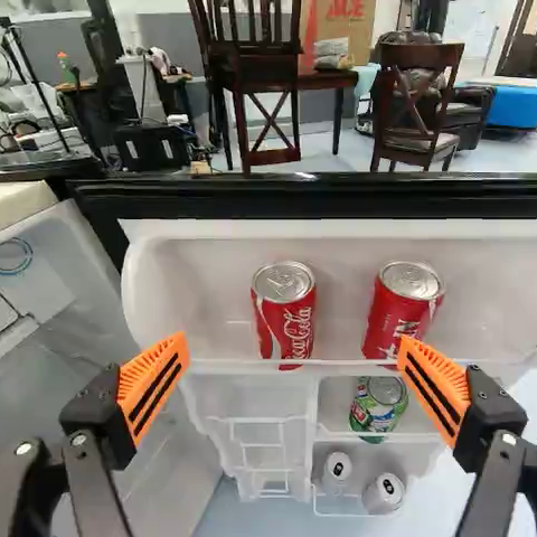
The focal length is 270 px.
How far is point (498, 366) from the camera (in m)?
0.257
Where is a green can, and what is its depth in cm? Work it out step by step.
Pixel: (378, 407)
Opposite edges: (352, 402), (406, 405)
Size in the image = sqrt((406 - 352)**2 + (405 - 402)**2) = 54 px
True size ~ 7.0 cm
Depth = focal length * true size / size in the image = 270 * 7.0 / 54 = 35.0 cm
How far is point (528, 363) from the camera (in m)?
0.251
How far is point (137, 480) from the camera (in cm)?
54.6
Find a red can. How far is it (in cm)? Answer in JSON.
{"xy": [283, 285], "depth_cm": 22.7}
